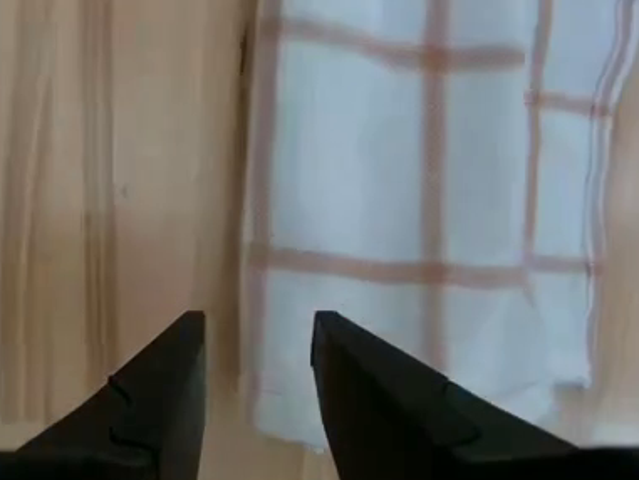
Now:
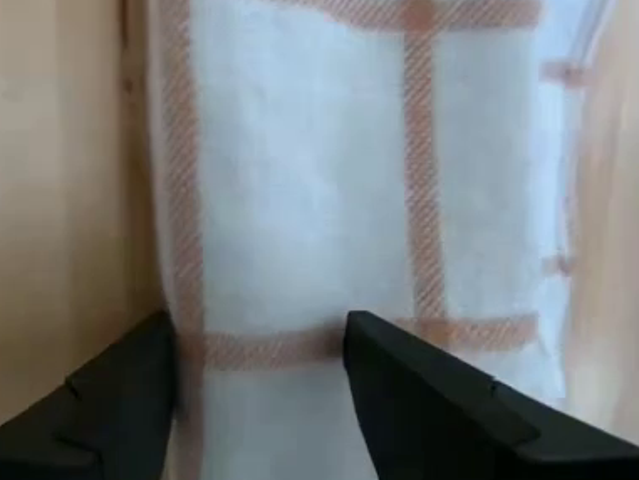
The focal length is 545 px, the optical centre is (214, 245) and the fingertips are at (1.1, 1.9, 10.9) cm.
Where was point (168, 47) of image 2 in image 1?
[263, 78]
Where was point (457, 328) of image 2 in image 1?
[452, 269]
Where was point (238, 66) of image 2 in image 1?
[304, 92]
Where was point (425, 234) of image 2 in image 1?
[432, 204]
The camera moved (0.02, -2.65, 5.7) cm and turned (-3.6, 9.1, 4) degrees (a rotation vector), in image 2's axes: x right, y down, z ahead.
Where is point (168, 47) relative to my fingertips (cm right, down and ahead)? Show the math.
Match in image 1: (263, 78)
Lens distortion: small
Without the rotation = (263, 78) rotated by (3.6, -9.1, -4) degrees = (163, 40)
Shift in y = 40 − 47 = -7 px, too small to triangulate
Estimated depth ≈ 9.3 cm
Right of the camera = (x − centre x) × depth ÷ focal length = (168 − 214) × 9.3 ÷ 545 = -0.8 cm
Down from the camera = (y − centre y) × depth ÷ focal length = (47 − 245) × 9.3 ÷ 545 = -3.4 cm
From the fingertips = (right, down, depth) − fingertips = (-0.8, -3.4, 9.3) − (1.1, 1.9, 10.9) = (-1.9, -5.3, -1.6) cm
Would closing now pinch that exact spot? no
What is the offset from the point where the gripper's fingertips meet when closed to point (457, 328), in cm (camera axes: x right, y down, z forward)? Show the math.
Match in image 1: (452, 269)
Lens distortion: small
Without the rotation = (452, 269) rotated by (3.6, -9.1, -4) degrees = (355, 221)
Shift in y = 221 − 328 = -107 px
Pixels from centre = 221 − 245 = -24 px
Depth = (focal length × move down − pixels from centre × move ahead) ÷ shift = (545 × (-2.65) − (-24) × 5.7) ÷ (-107) = (-1444.25 − (-136.8)) ÷ (-107) = -1307.45 ÷ (-107) = 12.2 cm
Right of the camera = (x − centre x) × depth ÷ focal length = (457 − 214) × 12.2 ÷ 545 = 5.4 cm
Down from the camera = (y − centre y) × depth ÷ focal length = (328 − 245) × 12.2 ÷ 545 = 1.9 cm
From the fingertips = (right, down, depth) − fingertips = (5.4, 1.9, 12.2) − (1.1, 1.9, 10.9) = (4.3, 0.0, 1.3) cm
Would closing now pinch that exact spot? maybe
